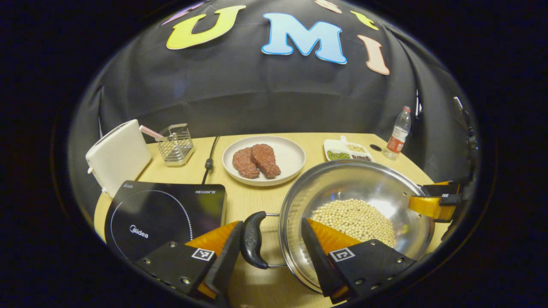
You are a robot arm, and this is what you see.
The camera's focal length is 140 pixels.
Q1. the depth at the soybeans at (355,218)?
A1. 19.7 cm

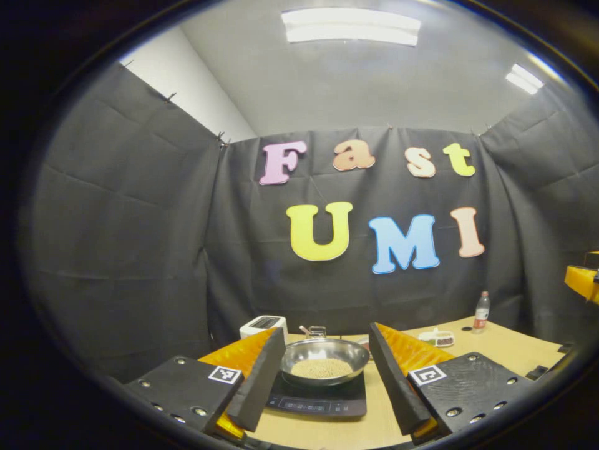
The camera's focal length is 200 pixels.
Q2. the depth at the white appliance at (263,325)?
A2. 70.0 cm

